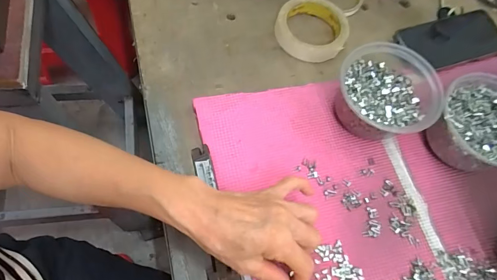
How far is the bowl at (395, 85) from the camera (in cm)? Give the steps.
Endpoints: (335, 92), (443, 92)
Real span: about 13.0 cm
Span in the image = 443 - 335 = 108 px
Focal length: about 340 px
Distance from the camera = focal length * real span / span in the image = 340 * 13.0 / 108 = 40.9 cm
